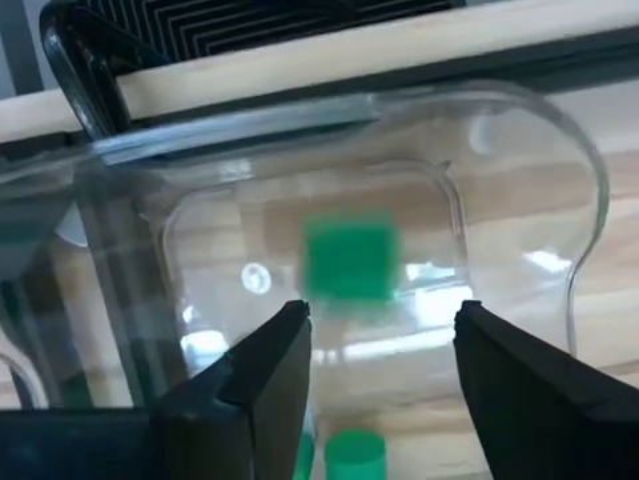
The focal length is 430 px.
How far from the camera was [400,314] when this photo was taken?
212 mm

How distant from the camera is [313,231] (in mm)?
209

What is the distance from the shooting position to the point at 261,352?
0.250 feet

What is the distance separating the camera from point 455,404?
0.217 metres

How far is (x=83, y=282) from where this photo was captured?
8.81 inches

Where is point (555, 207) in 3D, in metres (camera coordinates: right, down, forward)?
(0.111, -0.015, 0.196)

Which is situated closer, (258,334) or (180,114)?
(258,334)

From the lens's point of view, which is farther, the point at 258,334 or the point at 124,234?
the point at 124,234

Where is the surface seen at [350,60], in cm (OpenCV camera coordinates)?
(1.4, -7.9, 19.1)

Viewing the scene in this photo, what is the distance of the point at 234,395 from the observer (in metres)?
0.062

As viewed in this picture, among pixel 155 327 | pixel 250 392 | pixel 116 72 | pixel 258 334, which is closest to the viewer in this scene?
pixel 250 392

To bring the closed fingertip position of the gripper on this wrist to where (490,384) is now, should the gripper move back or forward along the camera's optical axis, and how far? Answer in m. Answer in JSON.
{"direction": "back", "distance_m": 0.027}

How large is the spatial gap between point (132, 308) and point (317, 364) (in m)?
0.095

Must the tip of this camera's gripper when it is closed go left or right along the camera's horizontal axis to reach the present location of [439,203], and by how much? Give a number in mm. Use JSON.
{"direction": "right", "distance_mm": 41}

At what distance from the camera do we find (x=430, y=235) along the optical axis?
204 millimetres

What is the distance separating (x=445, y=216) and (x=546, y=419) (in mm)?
146

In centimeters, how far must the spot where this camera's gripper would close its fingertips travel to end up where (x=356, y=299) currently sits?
10.2

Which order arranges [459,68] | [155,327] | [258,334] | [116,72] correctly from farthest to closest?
[155,327] → [116,72] → [459,68] → [258,334]

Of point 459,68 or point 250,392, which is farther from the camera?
point 459,68

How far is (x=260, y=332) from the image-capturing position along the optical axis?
0.086 m

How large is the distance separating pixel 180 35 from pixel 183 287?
123mm

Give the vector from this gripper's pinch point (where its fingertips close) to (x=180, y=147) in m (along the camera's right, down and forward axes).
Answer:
(-0.052, -0.044, 0.003)

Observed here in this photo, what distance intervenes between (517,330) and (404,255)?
123mm

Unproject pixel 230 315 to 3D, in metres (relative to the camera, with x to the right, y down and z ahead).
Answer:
(-0.044, 0.038, 0.220)

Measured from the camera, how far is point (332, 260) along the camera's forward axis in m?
0.206

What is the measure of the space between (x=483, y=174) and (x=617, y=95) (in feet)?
0.223

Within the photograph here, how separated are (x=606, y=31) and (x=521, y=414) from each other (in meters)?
0.171
